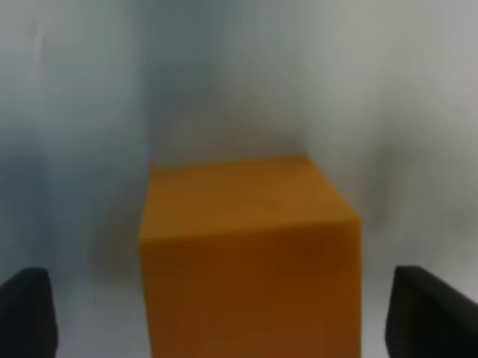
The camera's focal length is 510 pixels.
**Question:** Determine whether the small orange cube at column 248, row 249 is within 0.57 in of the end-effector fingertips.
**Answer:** no

